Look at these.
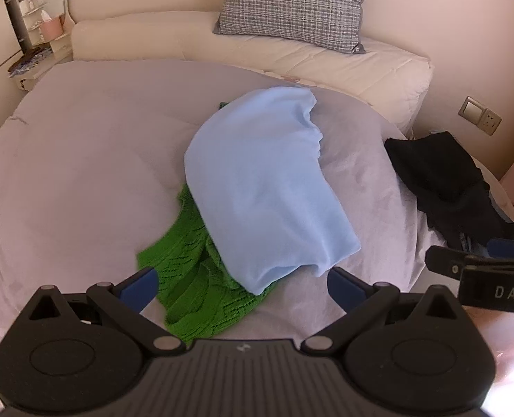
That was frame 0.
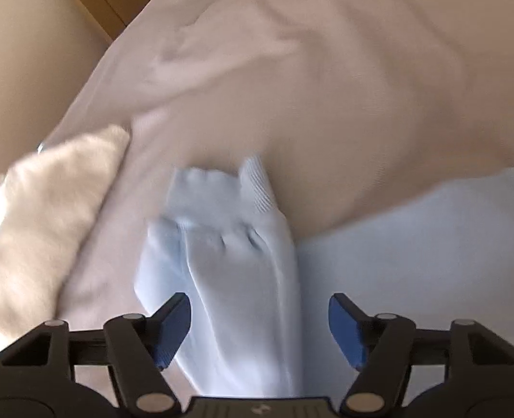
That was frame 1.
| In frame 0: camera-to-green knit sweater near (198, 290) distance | 425 millimeters |
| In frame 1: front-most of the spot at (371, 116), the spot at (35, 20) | the spot at (371, 116) |
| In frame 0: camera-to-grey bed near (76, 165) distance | 486 millimeters |
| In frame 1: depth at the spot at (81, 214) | 321 millimeters |
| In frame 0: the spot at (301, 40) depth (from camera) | 570 millimeters |
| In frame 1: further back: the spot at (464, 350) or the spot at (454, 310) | the spot at (454, 310) |
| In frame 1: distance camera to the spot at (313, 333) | 203 millimeters |
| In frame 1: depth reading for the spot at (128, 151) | 367 millimeters |
